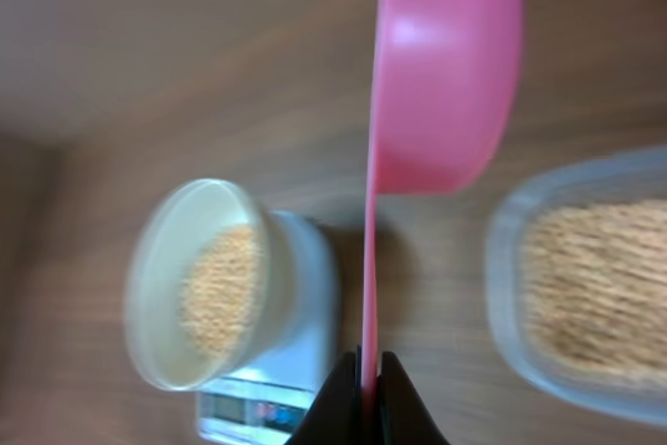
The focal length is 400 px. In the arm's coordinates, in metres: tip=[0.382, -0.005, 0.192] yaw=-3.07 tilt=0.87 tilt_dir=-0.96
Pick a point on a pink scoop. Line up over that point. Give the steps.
Pink scoop: pixel (446, 60)
Going straight down, the gripper lands at: (505, 356)
Error right in the picture ≈ 0.027 m (measured parallel to the ground, though from here the point appears left of the landing spot)
Error up in the picture ≈ 0.068 m
Picture right, in the arm's axes = (cos(yaw), sin(yaw)) = (cos(-3.07), sin(-3.07)) = (-0.997, -0.072)
Picture up, in the arm's axes = (-sin(yaw), cos(yaw)) = (0.072, -0.997)
Move = error right × picture right + error up × picture up = 0.027 × (-0.997, -0.072) + 0.068 × (0.072, -0.997) = (-0.022, -0.070) m
New position = tip + move = (0.382, -0.005) + (-0.022, -0.070) = (0.360, -0.075) m
Distance to move = √((-0.022)² + (-0.070)²) = 0.073 m
Lined up already (within 0.02 m)? 0.073 ≥ 0.02, so no
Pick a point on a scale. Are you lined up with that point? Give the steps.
Scale: pixel (254, 403)
Going straight down, the gripper lands at: (505, 356)
Error right in the picture ≈ -0.241 m
Error up in the picture ≈ -0.048 m
Picture right, in the arm's axes = (cos(yaw), sin(yaw)) = (cos(-3.07), sin(-3.07)) = (-0.997, -0.072)
Picture up, in the arm's axes = (-sin(yaw), cos(yaw)) = (0.072, -0.997)
Move = error right × picture right + error up × picture up = -0.241 × (-0.997, -0.072) + (-0.048) × (0.072, -0.997) = (0.237, 0.065) m
New position = tip + move = (0.382, -0.005) + (0.237, 0.065) = (0.619, 0.060) m
Distance to move = √(0.237² + 0.065²) = 0.246 m
Lined up (within 0.02 m)? 0.246 ≥ 0.02, so no
